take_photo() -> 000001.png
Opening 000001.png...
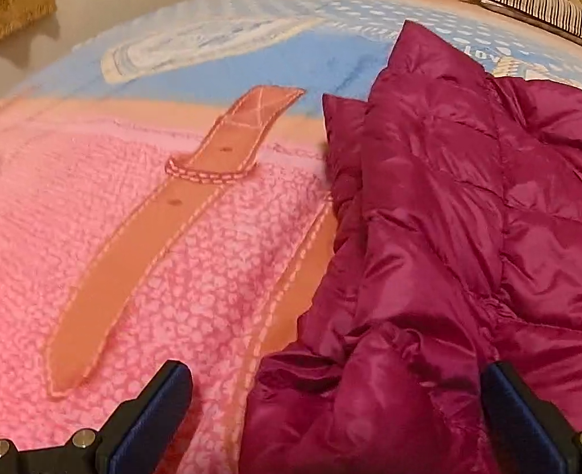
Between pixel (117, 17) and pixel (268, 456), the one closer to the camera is pixel (268, 456).
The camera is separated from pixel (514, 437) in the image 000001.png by 64 mm.
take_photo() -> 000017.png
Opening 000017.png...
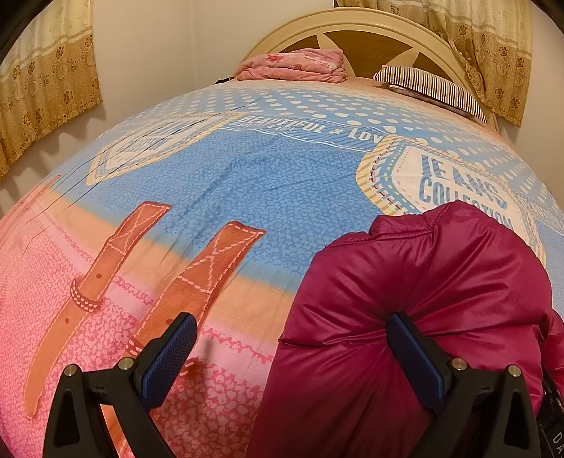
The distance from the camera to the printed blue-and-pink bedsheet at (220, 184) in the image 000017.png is 250 mm.
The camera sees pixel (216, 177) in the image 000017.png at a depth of 262 mm.
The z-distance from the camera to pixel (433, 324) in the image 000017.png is 89 mm.
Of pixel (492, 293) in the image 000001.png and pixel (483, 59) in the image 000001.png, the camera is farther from pixel (483, 59) in the image 000001.png.
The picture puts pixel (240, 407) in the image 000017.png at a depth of 96 mm.
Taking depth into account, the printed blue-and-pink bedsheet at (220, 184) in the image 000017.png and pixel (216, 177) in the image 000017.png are 19 mm apart.
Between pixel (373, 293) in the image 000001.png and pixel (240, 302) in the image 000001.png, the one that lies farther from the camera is pixel (240, 302) in the image 000001.png.
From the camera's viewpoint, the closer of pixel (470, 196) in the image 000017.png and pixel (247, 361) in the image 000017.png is pixel (247, 361) in the image 000017.png.
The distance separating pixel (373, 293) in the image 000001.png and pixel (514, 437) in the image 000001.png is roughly 55 mm.
